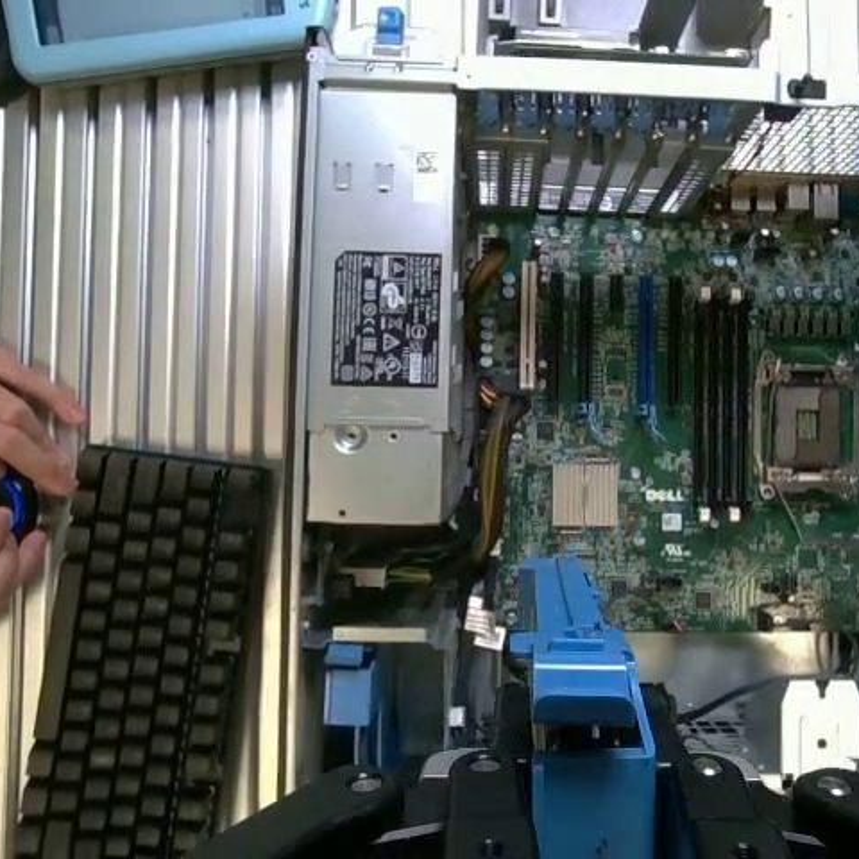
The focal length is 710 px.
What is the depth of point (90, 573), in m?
0.460
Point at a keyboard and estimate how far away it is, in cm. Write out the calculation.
Location: (160, 571)
Opposite edges: (48, 647), (237, 678)
Span in the image = sqrt((237 - 48)**2 + (678 - 647)**2) = 192 px
Physical span ~ 12.3 cm
Depth = focal length * physical span / span in the image = 710 * 12.3 / 192 = 45.5 cm
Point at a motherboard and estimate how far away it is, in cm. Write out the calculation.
Location: (725, 448)
Opposite edges: (703, 221), (708, 631)
Span in the image = sqrt((708 - 703)**2 + (631 - 221)**2) = 410 px
Physical span ~ 28.7 cm
Depth = focal length * physical span / span in the image = 710 * 28.7 / 410 = 49.7 cm
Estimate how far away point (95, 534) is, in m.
0.459
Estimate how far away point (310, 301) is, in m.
0.334
